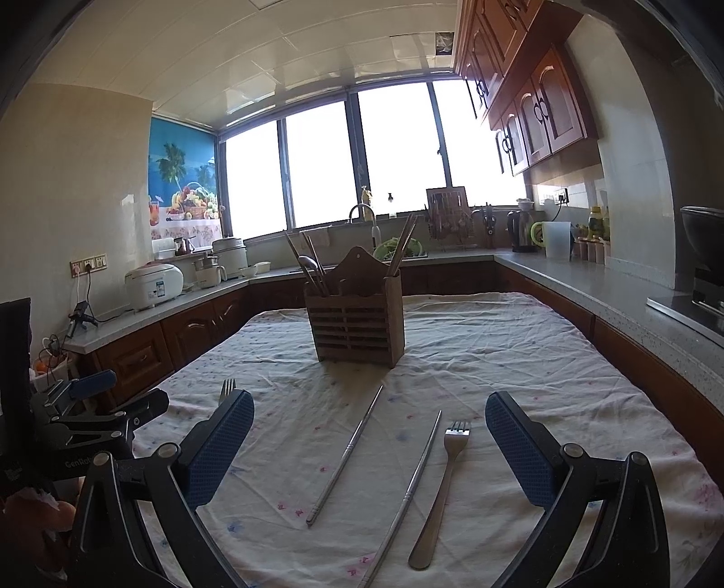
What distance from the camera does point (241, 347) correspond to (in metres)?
0.58

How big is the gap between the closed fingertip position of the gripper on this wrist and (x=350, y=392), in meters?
0.24

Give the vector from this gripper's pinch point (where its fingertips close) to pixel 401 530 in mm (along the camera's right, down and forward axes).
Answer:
(23, 123, 25)

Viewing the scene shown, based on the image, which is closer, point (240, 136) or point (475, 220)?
point (475, 220)

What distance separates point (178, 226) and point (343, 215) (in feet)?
4.38

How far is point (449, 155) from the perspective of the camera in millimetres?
1824

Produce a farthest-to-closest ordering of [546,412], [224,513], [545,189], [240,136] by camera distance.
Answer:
[240,136]
[545,189]
[546,412]
[224,513]

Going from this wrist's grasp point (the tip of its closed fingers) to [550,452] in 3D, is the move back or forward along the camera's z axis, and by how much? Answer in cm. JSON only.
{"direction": "back", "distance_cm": 6.8}

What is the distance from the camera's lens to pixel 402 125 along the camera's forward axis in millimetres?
1830

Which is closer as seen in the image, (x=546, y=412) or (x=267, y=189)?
(x=546, y=412)

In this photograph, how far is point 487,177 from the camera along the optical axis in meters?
1.80

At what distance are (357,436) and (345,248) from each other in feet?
5.90

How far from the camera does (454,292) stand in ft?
4.52

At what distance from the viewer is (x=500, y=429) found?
0.09m

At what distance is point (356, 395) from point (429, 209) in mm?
1531

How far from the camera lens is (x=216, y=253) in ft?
5.77

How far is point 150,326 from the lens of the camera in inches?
34.77

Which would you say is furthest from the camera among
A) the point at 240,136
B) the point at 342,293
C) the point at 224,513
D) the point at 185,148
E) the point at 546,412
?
the point at 240,136

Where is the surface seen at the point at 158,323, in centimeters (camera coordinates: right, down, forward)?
(-88.2, 5.6, 92.9)

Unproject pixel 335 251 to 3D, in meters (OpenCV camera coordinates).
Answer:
(-0.235, -0.426, 1.990)

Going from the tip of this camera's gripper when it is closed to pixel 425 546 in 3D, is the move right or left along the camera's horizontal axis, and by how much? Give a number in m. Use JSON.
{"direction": "right", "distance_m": 0.038}

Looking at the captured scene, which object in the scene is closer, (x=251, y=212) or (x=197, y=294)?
(x=197, y=294)

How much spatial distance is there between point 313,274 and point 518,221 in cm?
122.5

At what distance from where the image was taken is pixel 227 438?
80 mm

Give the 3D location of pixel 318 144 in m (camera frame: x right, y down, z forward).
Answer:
(-0.409, -1.381, 2.004)

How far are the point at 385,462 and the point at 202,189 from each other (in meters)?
2.55

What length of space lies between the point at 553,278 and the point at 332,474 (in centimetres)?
71.0
